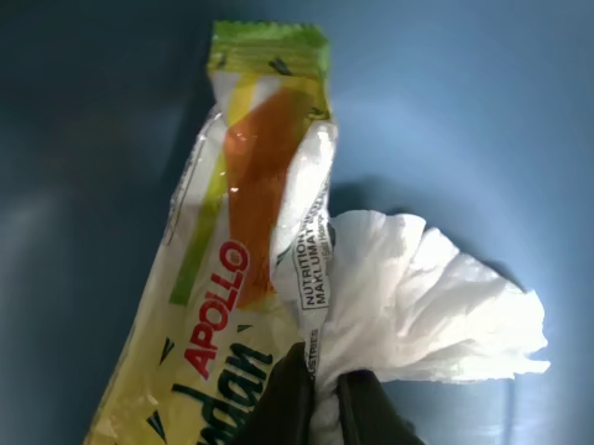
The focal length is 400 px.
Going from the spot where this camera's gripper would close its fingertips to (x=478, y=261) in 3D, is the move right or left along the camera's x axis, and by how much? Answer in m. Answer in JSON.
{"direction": "right", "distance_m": 0.039}

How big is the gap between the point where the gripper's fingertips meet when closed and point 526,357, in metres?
0.052

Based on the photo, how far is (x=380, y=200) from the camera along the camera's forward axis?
10.6cm

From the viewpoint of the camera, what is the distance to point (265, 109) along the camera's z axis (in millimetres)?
87

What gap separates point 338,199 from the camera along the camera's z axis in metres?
0.106

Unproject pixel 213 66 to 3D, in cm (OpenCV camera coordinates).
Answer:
(-1.8, -3.4, 8.8)

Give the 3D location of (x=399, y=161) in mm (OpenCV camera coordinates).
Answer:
(27, -16, 106)

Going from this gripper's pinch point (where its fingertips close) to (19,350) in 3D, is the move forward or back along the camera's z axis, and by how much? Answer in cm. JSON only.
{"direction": "forward", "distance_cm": 1.8}

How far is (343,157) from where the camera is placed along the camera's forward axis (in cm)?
10.7

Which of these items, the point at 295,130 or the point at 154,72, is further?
the point at 154,72

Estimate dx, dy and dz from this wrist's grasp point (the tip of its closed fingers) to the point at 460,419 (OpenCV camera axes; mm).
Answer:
(37, 16, 3)

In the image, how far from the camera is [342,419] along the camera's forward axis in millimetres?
69

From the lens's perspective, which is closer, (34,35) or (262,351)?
(262,351)

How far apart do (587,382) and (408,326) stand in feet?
0.175

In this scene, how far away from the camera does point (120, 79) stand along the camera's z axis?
4.41 inches

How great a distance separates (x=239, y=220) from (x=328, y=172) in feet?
0.076

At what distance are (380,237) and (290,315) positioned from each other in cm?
2.6

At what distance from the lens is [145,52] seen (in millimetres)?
112

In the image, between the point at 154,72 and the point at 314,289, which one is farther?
the point at 154,72

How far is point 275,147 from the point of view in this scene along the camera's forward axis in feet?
0.287

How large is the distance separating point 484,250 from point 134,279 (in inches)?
3.64

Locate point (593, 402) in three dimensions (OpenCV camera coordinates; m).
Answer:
(0.075, 0.046, 0.097)

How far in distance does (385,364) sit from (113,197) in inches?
3.21

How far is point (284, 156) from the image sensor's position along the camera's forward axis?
0.286 ft

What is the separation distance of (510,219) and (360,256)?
0.045m
